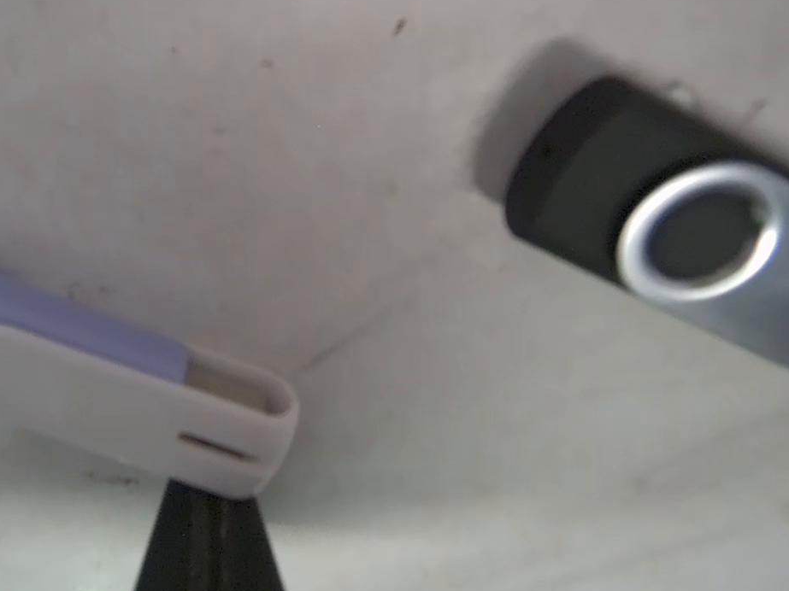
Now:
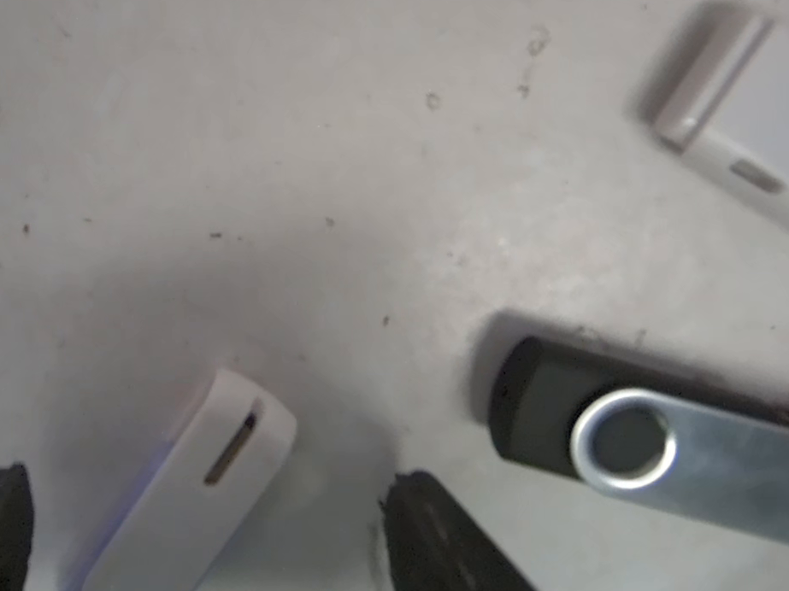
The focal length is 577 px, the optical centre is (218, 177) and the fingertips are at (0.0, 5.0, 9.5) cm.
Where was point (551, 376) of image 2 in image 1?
[625, 134]
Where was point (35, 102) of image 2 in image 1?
out of view
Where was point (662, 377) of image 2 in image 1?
[775, 163]
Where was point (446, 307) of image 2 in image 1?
[493, 18]
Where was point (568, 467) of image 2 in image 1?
[605, 261]
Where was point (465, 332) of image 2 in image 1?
[507, 62]
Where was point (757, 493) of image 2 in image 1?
out of view
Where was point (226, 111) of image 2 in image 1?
out of view
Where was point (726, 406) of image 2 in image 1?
out of view
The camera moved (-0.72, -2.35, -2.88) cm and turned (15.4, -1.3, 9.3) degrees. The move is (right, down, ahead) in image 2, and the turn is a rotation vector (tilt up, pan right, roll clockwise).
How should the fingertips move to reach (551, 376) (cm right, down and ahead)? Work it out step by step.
Same point in image 1: (625, 134)
Lens distortion: small, but non-square pixels can throw off triangulation
Depth ~ 8.7 cm
Right of the camera ~ 5.0 cm
Down from the camera ~ 2.8 cm
Offset = (right, down, depth) - fingertips = (5.0, 2.8, 8.7) - (0.0, 5.0, 9.5) = (5.0, -2.2, -0.8) cm
Is that point where the fingertips would close? no
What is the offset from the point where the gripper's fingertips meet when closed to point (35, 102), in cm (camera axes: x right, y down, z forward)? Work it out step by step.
Same point in image 1: out of view, so can't triangulate
Depth ~ 9.3 cm
Right of the camera = (x - centre x) * depth / focal length = (35 - 218) * 9.3 / 577 = -2.9 cm
Down from the camera = (y - centre y) * depth / focal length = (102 - 177) * 9.3 / 577 = -1.2 cm
Offset = (right, down, depth) - fingertips = (-2.9, -1.2, 9.3) - (0.0, 5.0, 9.5) = (-2.9, -6.2, -0.2) cm
Is that point where the fingertips would close? no
